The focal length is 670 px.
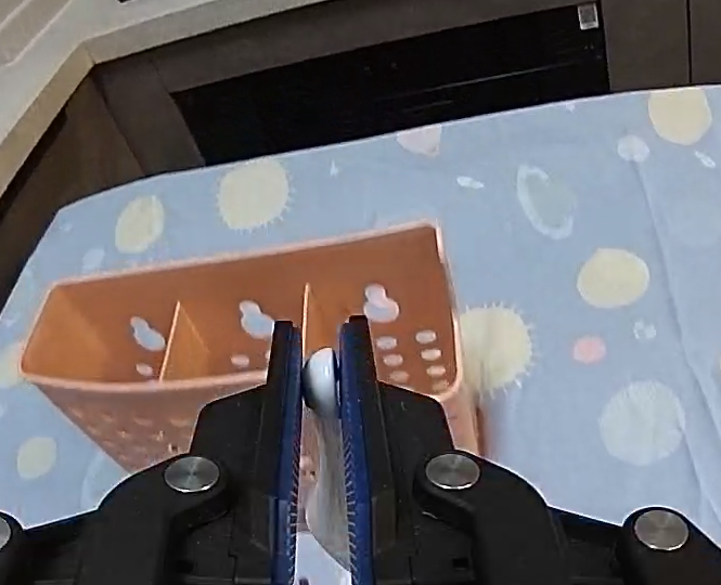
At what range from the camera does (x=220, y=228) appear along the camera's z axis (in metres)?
0.525

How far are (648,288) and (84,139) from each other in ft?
2.371

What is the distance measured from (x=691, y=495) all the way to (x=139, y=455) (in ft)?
0.881

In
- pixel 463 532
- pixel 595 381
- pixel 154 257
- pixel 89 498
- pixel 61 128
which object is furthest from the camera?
pixel 61 128

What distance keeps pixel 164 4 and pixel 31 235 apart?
349mm

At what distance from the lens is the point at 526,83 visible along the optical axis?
32.91 inches

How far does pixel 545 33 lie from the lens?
775 mm

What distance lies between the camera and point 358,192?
49.8cm

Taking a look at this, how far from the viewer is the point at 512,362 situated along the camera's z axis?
0.381m

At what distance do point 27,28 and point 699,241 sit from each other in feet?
3.071

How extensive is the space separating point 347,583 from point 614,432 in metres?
0.155

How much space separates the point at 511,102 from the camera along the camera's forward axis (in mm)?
861

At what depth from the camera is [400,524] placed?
0.073 metres

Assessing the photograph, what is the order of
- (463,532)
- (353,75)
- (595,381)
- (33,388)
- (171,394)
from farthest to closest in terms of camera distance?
(353,75) → (33,388) → (595,381) → (171,394) → (463,532)

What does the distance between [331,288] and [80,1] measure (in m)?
0.904

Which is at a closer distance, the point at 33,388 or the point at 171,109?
the point at 33,388

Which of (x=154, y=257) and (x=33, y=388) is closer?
(x=33, y=388)

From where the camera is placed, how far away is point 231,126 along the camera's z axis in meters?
0.919

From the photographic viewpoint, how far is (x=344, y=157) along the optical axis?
51.4 centimetres

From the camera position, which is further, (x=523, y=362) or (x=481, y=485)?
(x=523, y=362)

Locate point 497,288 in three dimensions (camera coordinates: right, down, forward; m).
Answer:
(0.086, -0.001, 0.420)

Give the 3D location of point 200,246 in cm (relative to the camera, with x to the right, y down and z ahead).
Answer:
(-12.7, -3.5, 52.2)

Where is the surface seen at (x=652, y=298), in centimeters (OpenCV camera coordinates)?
(17.5, 0.9, 38.0)
